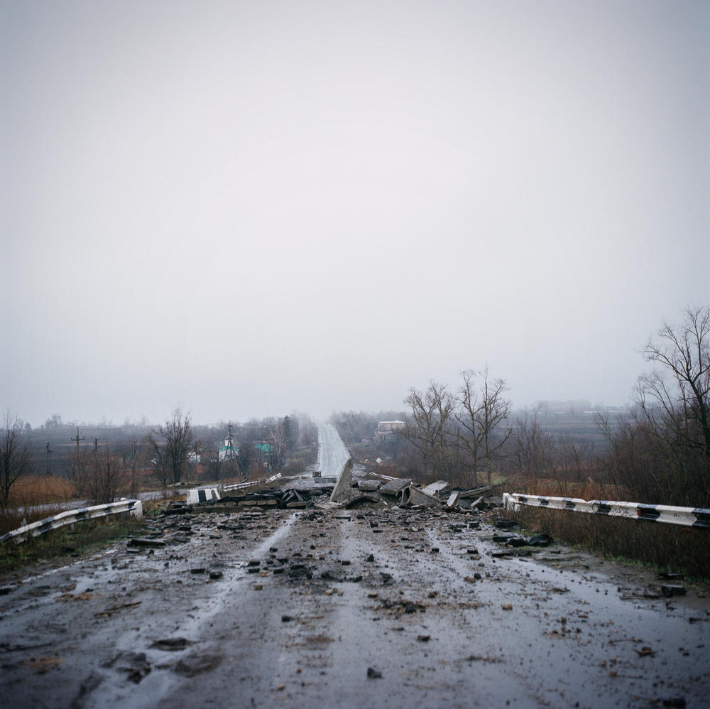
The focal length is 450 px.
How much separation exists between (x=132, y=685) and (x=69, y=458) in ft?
181

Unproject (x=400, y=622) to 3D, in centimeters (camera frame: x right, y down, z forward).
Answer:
(49, 292, 493)

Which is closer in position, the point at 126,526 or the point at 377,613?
the point at 377,613

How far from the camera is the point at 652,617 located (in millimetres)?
5004

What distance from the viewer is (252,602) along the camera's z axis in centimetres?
556

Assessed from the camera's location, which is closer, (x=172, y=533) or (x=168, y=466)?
(x=172, y=533)

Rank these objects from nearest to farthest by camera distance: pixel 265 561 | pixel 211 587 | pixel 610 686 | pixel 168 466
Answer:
pixel 610 686 → pixel 211 587 → pixel 265 561 → pixel 168 466

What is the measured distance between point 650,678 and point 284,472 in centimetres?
5199

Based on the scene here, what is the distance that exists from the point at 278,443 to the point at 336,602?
6804 cm

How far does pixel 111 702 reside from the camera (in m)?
3.29

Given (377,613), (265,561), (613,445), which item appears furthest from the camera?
(613,445)

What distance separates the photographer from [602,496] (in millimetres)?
15078

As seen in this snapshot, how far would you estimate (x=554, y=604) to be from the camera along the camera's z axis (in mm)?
5578

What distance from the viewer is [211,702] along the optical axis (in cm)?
326

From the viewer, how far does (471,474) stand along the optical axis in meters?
35.1

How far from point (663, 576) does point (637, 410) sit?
3641 cm

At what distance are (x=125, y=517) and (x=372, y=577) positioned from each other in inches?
371

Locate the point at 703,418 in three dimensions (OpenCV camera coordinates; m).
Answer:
(15.39, 2.83, 19.97)

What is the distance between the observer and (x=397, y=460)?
6159 cm

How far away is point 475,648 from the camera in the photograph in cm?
425

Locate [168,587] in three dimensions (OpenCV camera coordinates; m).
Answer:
(-2.58, 3.21, 6.26)

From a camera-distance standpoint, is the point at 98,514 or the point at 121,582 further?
the point at 98,514

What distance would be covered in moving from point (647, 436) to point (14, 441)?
35436 millimetres
